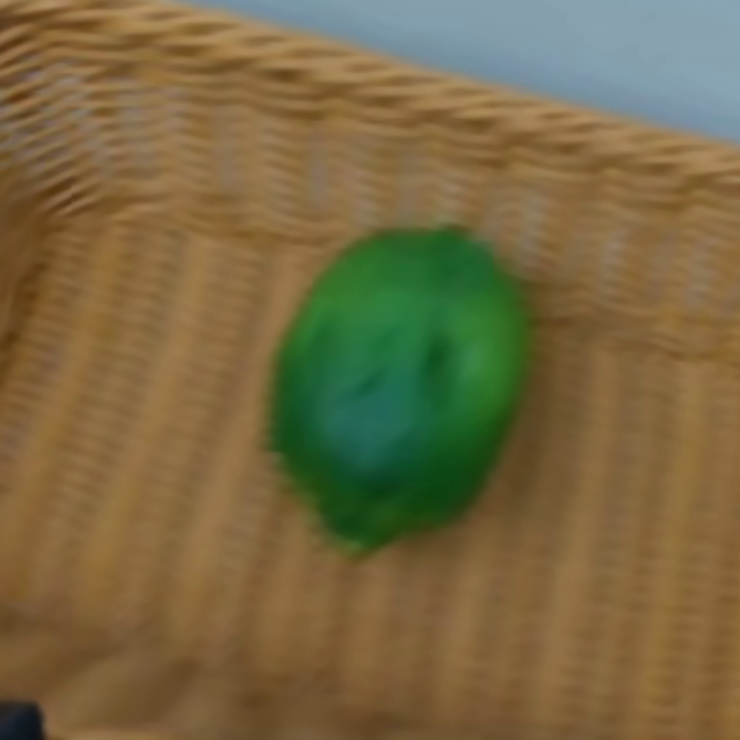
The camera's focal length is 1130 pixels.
- How long do you think the green lime-like fruit at (394,385) is?
a: 3.3 inches
b: 1.5 inches
- a
- What gripper opening do I need for the green lime-like fruit at (394,385)?
a: 1.6 inches
b: 2.3 inches
c: 1.1 inches
- b
- In the actual world, the light tan basket at (718,189) is how far from the green lime-like fruit at (394,385)?
a: 1.4 inches
b: 7.1 inches
c: 2.4 inches
d: 4.2 inches
- d
